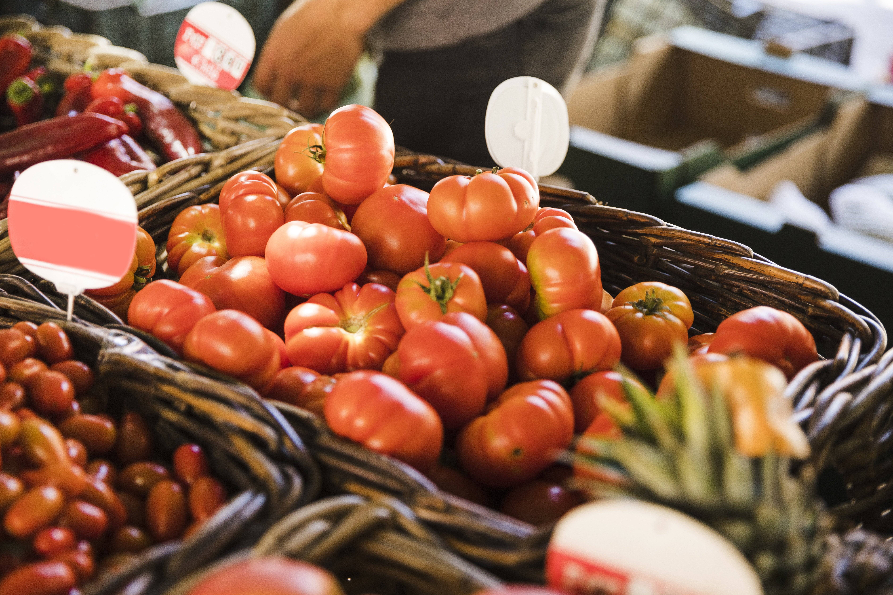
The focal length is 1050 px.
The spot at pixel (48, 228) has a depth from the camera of 0.68 metres.
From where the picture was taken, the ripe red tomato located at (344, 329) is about 0.70 metres away.
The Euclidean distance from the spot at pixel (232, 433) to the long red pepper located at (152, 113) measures 0.54 metres.
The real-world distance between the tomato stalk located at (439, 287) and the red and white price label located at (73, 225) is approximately 0.24 metres.
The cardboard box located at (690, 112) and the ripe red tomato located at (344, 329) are 1.28 metres apart.
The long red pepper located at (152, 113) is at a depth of 1.03 metres.
